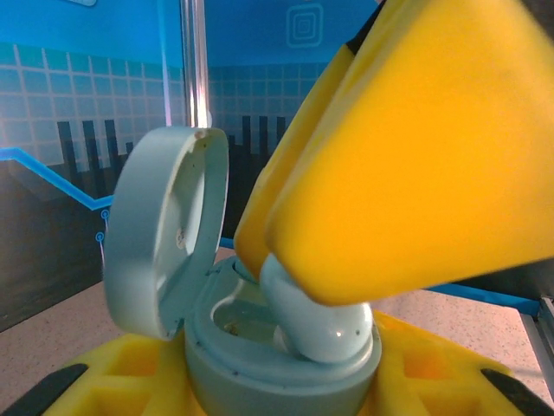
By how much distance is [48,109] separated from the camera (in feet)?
1.697

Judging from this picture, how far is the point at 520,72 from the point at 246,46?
2.526 feet

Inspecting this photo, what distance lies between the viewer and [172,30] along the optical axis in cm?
71.5

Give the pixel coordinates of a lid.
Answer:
(164, 234)

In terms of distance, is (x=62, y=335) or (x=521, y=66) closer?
(x=521, y=66)

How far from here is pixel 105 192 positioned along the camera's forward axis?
24.70 inches

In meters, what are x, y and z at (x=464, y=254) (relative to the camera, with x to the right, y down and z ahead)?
(0.021, 0.005, 0.038)

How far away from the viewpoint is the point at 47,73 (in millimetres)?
509

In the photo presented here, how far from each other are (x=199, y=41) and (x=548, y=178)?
82.4 centimetres

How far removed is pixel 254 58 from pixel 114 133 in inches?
12.86

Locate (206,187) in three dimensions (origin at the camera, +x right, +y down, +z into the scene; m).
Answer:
(-0.019, -0.005, 0.092)

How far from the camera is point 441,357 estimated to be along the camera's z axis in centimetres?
6.6

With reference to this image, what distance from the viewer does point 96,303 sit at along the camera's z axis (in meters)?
0.563

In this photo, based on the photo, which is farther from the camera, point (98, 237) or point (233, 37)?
point (233, 37)

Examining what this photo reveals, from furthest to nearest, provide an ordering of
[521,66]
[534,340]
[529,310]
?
[529,310] → [534,340] → [521,66]

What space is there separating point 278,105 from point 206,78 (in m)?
0.189

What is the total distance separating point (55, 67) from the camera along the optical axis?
0.519m

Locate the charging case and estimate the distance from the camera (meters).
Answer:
(277, 377), 0.052 meters

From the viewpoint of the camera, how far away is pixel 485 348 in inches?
18.30
